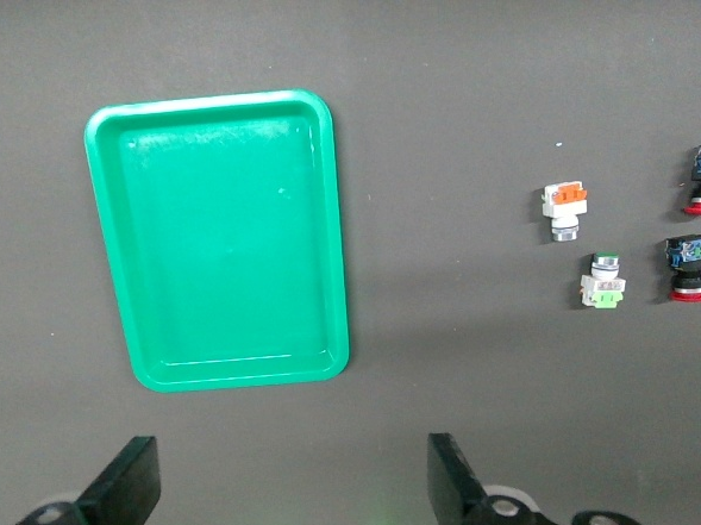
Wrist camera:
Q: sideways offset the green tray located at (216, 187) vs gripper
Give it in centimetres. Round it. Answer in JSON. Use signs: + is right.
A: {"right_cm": -11}
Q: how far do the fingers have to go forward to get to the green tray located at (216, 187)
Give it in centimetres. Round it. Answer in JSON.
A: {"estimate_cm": 38}
